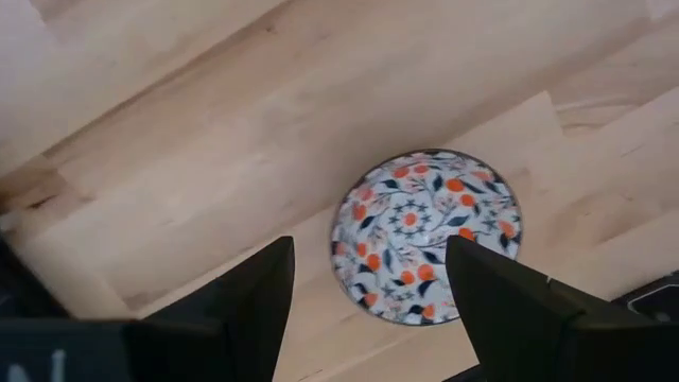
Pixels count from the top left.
Tell me the distance between the camera and the spot at column 176, row 330. Give it in cm.
4.3 cm.
Tell me the distance between the camera and the spot at column 221, row 363. Give it in cm.
5.6 cm.
Tell me the distance between the camera and the spot at column 181, row 40. Give it in cm.
22.9 cm.
Tell me the distance between the camera and the spot at column 584, row 111. Give it in cm.
25.3 cm.
Tell me the distance between the camera and the spot at column 184, row 122. Give it in cm.
24.3 cm.
